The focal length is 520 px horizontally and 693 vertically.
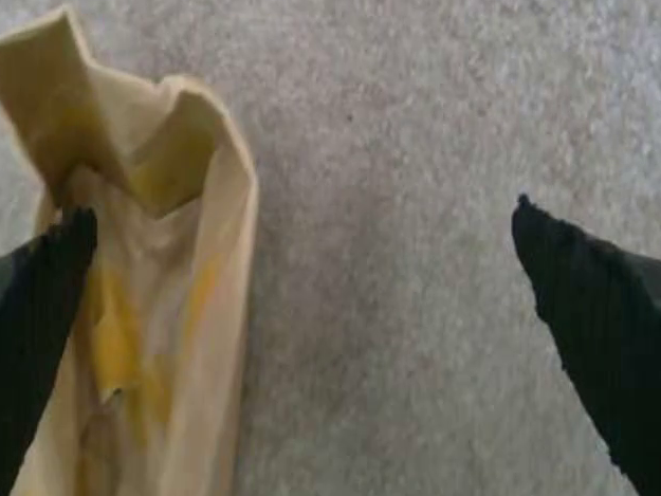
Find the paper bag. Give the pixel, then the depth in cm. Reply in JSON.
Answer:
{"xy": [149, 291], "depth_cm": 17.2}

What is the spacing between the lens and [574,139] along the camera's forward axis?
18.3 centimetres

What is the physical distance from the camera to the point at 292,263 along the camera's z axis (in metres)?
0.188

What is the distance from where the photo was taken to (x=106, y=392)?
0.526ft

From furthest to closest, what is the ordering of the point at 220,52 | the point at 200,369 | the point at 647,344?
the point at 220,52 → the point at 200,369 → the point at 647,344

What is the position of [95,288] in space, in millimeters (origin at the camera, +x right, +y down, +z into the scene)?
(-79, 10, 166)

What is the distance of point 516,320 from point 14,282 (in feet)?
0.482

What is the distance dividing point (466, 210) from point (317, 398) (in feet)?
0.231

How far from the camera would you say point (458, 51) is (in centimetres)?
19.4

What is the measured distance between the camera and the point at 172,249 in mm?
179

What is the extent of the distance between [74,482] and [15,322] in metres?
0.072

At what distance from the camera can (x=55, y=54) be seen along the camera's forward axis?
134mm

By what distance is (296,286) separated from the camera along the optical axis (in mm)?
187

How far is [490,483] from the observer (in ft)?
0.552

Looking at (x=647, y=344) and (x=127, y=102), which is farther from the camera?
(x=127, y=102)

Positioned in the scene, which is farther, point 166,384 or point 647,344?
point 166,384

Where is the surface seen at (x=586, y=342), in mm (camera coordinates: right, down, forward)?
(49, 13, 106)

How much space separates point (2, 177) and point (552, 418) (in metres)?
0.224
